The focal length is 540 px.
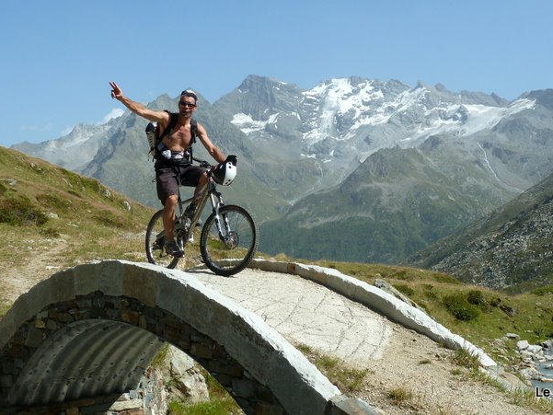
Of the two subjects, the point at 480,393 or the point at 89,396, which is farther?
the point at 89,396

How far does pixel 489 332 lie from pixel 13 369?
30452 mm

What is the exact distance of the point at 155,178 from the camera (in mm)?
12571

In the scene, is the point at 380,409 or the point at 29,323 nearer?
the point at 380,409

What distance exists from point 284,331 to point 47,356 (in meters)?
6.98

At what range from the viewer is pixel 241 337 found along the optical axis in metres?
8.89

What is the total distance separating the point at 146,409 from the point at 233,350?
9084 millimetres

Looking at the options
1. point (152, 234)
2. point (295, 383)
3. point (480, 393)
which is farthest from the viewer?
point (152, 234)

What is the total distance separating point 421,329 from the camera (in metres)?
12.5

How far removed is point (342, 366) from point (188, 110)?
6.59 metres

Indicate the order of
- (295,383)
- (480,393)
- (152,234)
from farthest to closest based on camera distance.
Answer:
(152,234) > (480,393) > (295,383)

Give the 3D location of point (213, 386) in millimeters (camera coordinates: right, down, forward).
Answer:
(-2283, 6520, 19758)

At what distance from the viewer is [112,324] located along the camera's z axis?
12.7m

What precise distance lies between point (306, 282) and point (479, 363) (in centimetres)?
552

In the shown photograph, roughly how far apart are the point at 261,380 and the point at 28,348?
7918 millimetres

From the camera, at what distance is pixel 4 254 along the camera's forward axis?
2229cm

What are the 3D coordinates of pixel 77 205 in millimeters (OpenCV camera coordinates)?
(-15181, -140, 41503)

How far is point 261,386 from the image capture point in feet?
28.8

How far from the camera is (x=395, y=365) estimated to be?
10401 millimetres

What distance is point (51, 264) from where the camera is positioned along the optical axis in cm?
2203

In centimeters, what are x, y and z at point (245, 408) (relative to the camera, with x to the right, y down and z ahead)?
(-53, 339, 914)

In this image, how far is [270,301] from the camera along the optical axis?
41.7 ft
